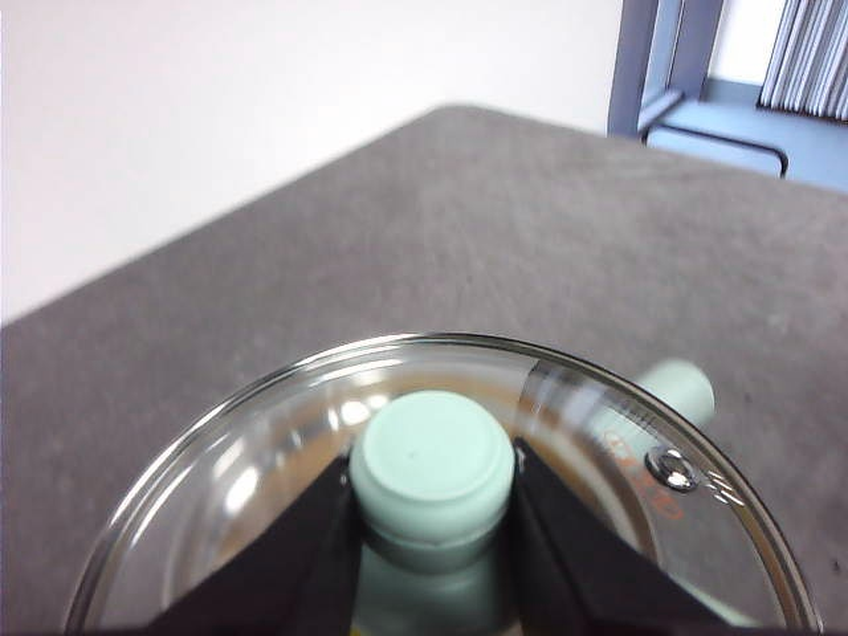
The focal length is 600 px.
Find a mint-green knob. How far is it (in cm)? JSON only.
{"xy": [431, 460], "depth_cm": 10.4}
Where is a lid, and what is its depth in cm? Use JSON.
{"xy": [645, 471], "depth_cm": 16.4}
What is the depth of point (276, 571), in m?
0.078
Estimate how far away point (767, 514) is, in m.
0.149
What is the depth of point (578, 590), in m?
0.072
